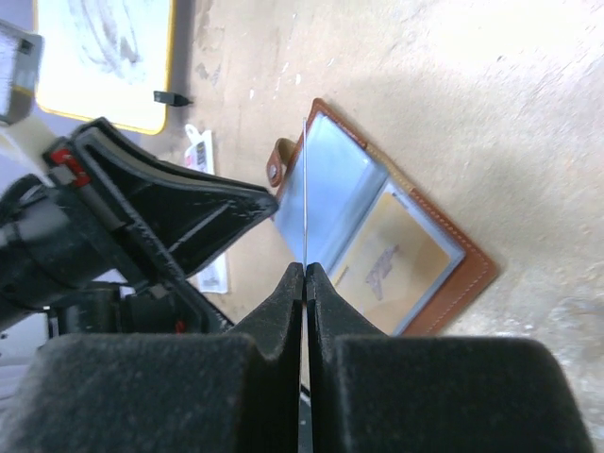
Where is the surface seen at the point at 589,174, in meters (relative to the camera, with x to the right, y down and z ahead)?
(0.104, -0.021, 0.136)

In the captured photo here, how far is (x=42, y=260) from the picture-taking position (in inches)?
7.88

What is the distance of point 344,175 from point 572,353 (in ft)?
0.461

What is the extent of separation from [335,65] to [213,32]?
214mm

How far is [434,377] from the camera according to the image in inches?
1.25

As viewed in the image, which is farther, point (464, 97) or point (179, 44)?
point (179, 44)

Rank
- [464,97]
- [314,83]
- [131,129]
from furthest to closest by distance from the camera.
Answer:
[131,129] → [314,83] → [464,97]

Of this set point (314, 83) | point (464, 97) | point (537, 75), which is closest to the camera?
point (537, 75)

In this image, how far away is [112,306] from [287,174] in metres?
0.296

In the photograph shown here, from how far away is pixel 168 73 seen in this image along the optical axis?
0.438 m

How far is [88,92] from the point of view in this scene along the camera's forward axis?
477mm

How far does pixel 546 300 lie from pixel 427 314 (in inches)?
2.14

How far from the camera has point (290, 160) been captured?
27.0cm

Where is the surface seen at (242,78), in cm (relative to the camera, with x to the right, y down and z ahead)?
(-6.2, -14.2, 34.4)

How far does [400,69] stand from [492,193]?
0.086 m

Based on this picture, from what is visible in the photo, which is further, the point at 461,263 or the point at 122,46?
the point at 122,46

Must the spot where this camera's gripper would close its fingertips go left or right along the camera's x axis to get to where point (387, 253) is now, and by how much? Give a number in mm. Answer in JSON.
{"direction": "right", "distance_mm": 45}

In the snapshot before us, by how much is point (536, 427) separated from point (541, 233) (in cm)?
14.4

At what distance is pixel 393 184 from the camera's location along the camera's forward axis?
0.201 meters

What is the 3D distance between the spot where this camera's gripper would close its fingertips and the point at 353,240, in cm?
8.0

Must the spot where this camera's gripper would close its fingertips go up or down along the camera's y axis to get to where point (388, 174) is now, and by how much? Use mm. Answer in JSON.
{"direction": "up", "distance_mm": 47}

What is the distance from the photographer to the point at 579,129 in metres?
0.137

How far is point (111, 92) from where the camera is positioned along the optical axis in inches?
18.39

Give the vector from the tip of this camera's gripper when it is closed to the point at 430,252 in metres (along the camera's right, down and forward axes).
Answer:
(0.061, -0.006, 0.032)

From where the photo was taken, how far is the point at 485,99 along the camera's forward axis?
165mm

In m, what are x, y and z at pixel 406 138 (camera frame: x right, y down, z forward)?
(0.053, -0.051, 0.201)

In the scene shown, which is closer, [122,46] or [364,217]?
[364,217]
